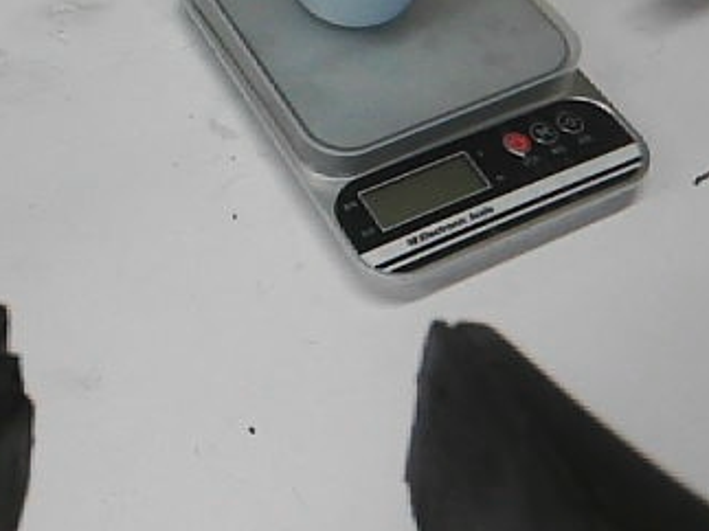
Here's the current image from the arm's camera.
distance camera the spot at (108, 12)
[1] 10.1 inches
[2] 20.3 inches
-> 2
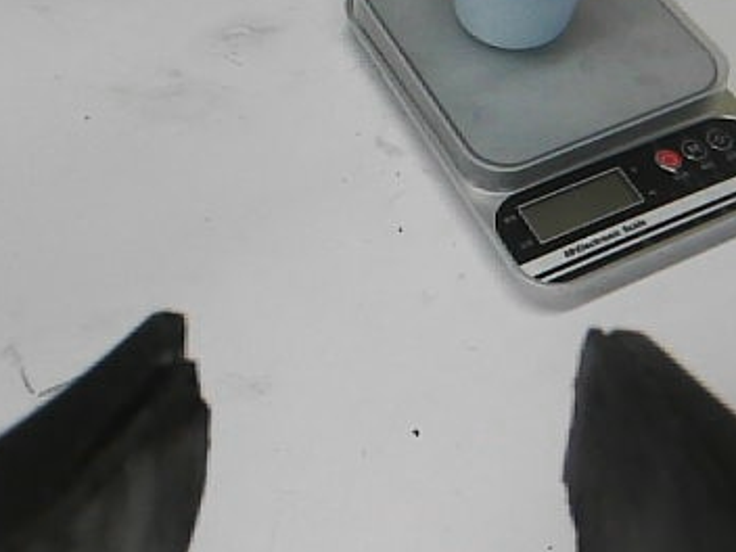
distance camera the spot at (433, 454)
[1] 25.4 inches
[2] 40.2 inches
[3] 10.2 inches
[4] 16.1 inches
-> 4
